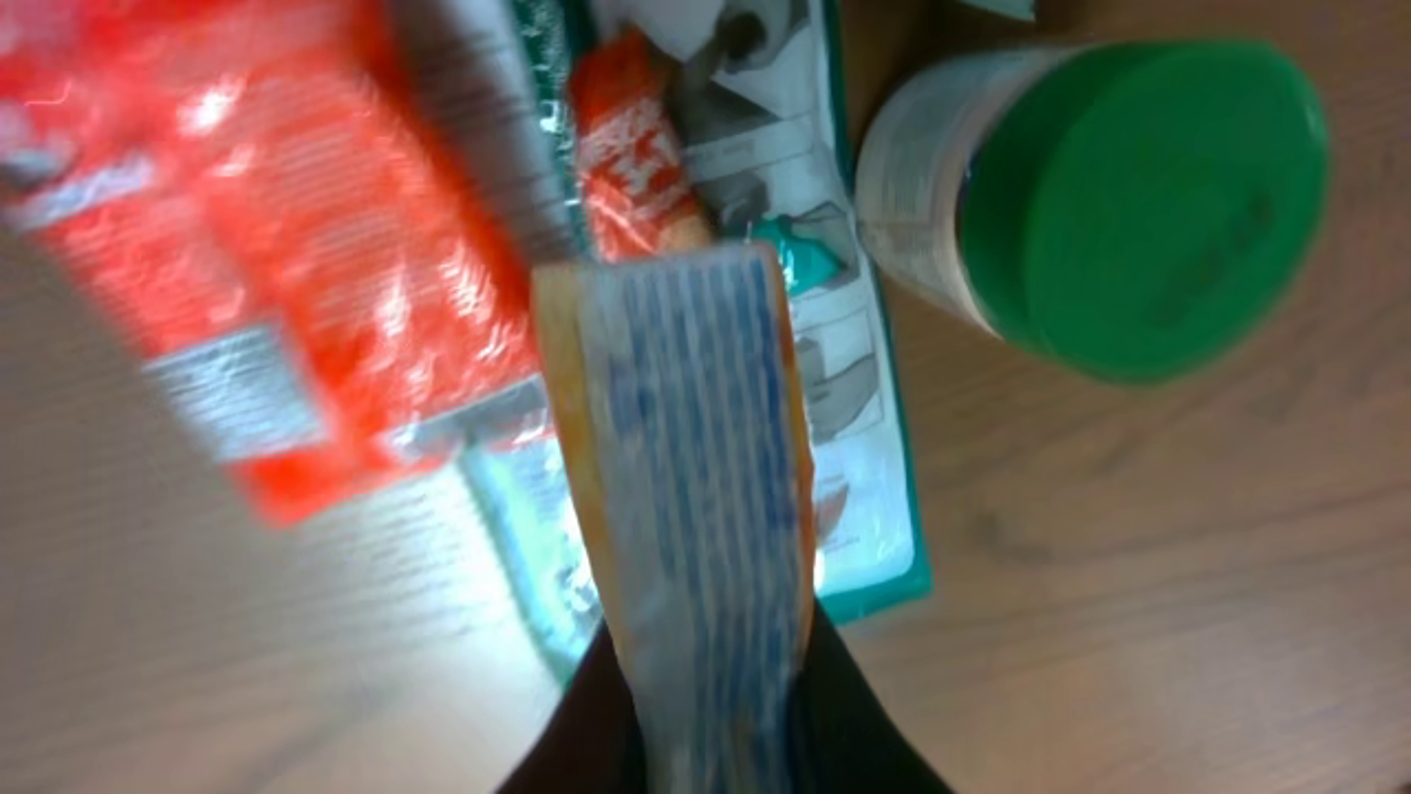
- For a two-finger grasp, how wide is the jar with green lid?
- approximately 6.4 centimetres
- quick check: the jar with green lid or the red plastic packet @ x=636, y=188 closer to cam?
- the jar with green lid
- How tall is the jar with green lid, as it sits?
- approximately 8.4 centimetres
